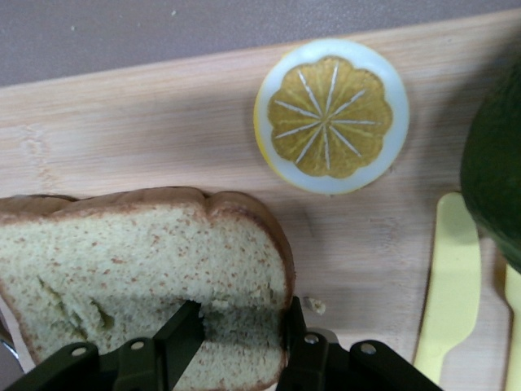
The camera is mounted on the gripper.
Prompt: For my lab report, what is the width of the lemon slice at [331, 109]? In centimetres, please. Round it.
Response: Around 6 cm, I'd say.

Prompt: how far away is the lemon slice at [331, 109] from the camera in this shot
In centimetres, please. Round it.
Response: I'd estimate 12 cm.

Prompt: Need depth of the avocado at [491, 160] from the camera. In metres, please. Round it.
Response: The avocado at [491, 160] sits about 0.09 m away.

